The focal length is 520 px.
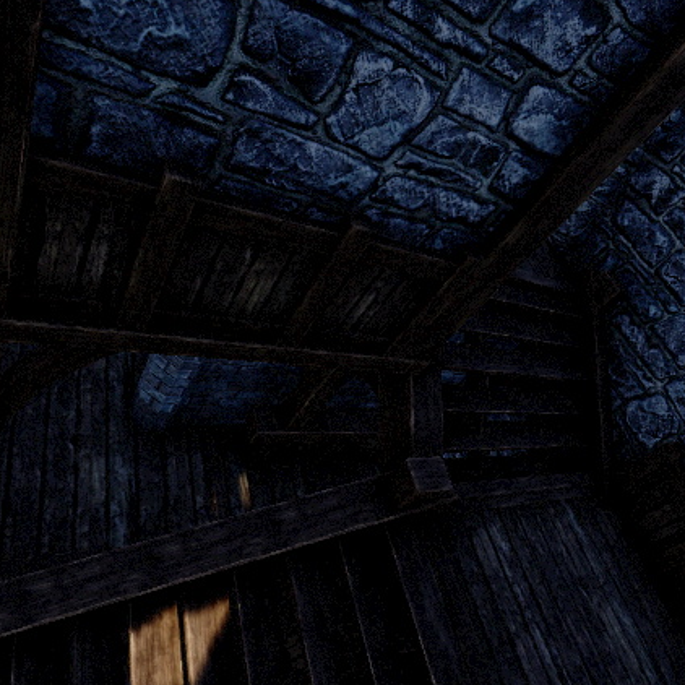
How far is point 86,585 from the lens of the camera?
3.91 metres

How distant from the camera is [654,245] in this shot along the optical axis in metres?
6.04

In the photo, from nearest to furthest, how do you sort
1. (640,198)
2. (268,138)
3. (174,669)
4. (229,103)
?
1. (229,103)
2. (268,138)
3. (174,669)
4. (640,198)

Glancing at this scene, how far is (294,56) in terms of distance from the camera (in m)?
2.23

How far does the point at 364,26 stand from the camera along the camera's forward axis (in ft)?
7.20

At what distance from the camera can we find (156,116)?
2.30m

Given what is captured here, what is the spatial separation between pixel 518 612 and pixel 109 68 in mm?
4808

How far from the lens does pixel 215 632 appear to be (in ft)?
13.0

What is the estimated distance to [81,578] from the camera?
12.9ft

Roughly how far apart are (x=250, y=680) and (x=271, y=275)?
9.26 ft

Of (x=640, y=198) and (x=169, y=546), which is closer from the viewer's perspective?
(x=169, y=546)

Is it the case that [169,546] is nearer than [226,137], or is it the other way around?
[226,137]

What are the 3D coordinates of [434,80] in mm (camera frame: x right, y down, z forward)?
(447, -1263, 2469)

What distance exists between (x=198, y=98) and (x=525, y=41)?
1.54 meters

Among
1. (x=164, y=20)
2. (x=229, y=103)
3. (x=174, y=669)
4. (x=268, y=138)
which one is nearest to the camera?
(x=164, y=20)

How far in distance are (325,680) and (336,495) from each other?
127 cm

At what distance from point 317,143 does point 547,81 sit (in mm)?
1243

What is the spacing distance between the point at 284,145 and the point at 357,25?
0.63 meters

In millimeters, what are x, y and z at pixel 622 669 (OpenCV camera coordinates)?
(2556, 2973, 4581)

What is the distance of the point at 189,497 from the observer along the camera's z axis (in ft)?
22.3

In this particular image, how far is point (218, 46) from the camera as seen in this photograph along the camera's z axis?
213cm

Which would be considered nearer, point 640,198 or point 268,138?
point 268,138

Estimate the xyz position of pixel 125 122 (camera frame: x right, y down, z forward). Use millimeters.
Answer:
(-922, -946, 2290)
